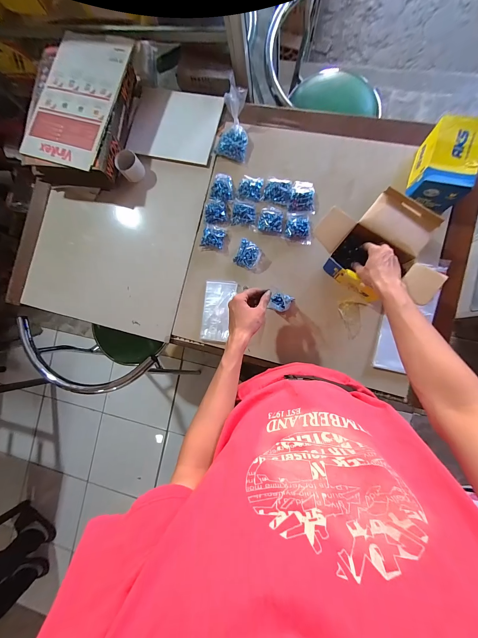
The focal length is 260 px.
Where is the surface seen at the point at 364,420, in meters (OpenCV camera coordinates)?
(0.163, 0.131, 0.342)

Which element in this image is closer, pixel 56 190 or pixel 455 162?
pixel 455 162

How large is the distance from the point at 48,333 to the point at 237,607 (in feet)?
6.136

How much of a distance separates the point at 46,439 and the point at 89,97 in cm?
182.5

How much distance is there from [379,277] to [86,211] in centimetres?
77.3

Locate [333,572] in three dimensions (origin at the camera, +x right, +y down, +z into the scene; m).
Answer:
(0.060, 0.162, 0.168)

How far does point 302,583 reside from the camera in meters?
0.158

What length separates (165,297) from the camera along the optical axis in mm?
718

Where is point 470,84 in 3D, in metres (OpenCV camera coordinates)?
(1.136, -1.152, 1.311)

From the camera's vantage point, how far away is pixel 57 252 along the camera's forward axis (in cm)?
77.1

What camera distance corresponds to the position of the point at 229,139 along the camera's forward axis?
692 millimetres

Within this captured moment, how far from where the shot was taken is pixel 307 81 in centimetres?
99.6

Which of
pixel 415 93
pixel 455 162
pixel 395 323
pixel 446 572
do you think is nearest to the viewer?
pixel 446 572

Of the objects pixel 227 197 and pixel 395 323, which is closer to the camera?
pixel 395 323

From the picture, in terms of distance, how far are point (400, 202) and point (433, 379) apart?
15.43 inches

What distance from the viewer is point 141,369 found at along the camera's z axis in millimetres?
786

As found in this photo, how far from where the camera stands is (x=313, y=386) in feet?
1.292

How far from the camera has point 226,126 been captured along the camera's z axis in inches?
28.12

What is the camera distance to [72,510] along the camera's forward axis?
1504 millimetres

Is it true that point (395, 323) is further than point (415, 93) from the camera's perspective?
No

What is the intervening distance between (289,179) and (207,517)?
710mm

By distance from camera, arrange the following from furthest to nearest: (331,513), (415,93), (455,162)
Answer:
(415,93) > (455,162) > (331,513)

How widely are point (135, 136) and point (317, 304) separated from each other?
69.2 cm
